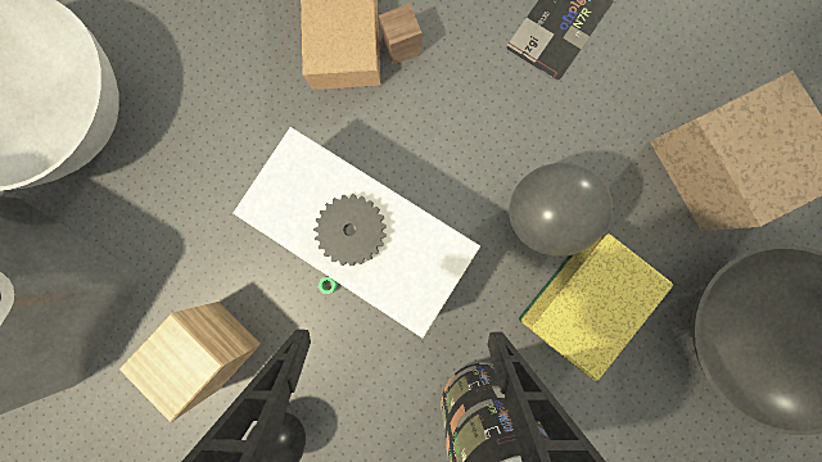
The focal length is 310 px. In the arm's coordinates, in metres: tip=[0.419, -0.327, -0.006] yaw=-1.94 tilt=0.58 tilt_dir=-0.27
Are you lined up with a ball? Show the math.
Ball: pixel (560, 209)
Where the gripper would land: (407, 307)
Gap right in the image ~ 0.094 m
Gap up in the image ~ 0.064 m
Image right, in the arm's axes = (cos(yaw), sin(yaw)) = (cos(-1.94), sin(-1.94)) = (-0.361, -0.933)
Image up, in the arm's axes = (-sin(yaw), cos(yaw)) = (0.933, -0.361)
Move = gap right * image right + gap up * image up = 0.094 * (-0.361, -0.933) + 0.064 * (0.933, -0.361) = (0.026, -0.111) m
New position = tip + move = (0.419, -0.327) + (0.026, -0.111) = (0.445, -0.438) m
Length of the move = sqrt(0.026**2 + (-0.111)**2) = 0.114 m
Lined up (within 0.02 m)? 0.114 >= 0.02, so no
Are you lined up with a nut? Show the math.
Nut: pixel (323, 288)
Where the gripper would land: (407, 307)
Gap right in the image ~ -0.071 m
Gap up in the image ~ 0.005 m
Image right, in the arm's axes = (cos(yaw), sin(yaw)) = (cos(-1.94), sin(-1.94)) = (-0.361, -0.933)
Image up, in the arm's axes = (-sin(yaw), cos(yaw)) = (0.933, -0.361)
Move = gap right * image right + gap up * image up = -0.071 * (-0.361, -0.933) + 0.005 * (0.933, -0.361) = (0.030, 0.064) m
New position = tip + move = (0.419, -0.327) + (0.030, 0.064) = (0.449, -0.263) m
Length of the move = sqrt(0.030**2 + 0.064**2) = 0.071 m
Lined up (within 0.02 m)? 0.071 >= 0.02, so no
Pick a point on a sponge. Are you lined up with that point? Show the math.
Sponge: pixel (596, 304)
Where the gripper would land: (407, 307)
Gap right in the image ~ 0.132 m
Gap up in the image ~ 0.002 m
Image right, in the arm's axes = (cos(yaw), sin(yaw)) = (cos(-1.94), sin(-1.94)) = (-0.361, -0.933)
Image up, in the arm's axes = (-sin(yaw), cos(yaw)) = (0.933, -0.361)
Move = gap right * image right + gap up * image up = 0.132 * (-0.361, -0.933) + 0.002 * (0.933, -0.361) = (-0.046, -0.124) m
New position = tip + move = (0.419, -0.327) + (-0.046, -0.124) = (0.373, -0.451) m
Length of the move = sqrt((-0.046)**2 + (-0.124)**2) = 0.132 m
Lined up (within 0.02 m)? 0.132 >= 0.02, so no
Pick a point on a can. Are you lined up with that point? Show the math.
Can: pixel (478, 417)
Where the gripper would land: (407, 307)
Gap right in the image ~ 0.042 m
Gap up in the image ~ -0.056 m
Image right, in the arm's axes = (cos(yaw), sin(yaw)) = (cos(-1.94), sin(-1.94)) = (-0.361, -0.933)
Image up, in the arm's axes = (-sin(yaw), cos(yaw)) = (0.933, -0.361)
Move = gap right * image right + gap up * image up = 0.042 * (-0.361, -0.933) + (-0.056) * (0.933, -0.361) = (-0.067, -0.019) m
New position = tip + move = (0.419, -0.327) + (-0.067, -0.019) = (0.352, -0.346) m
Length of the move = sqrt((-0.067)**2 + (-0.019)**2) = 0.070 m
Lined up (within 0.02 m)? 0.070 >= 0.02, so no
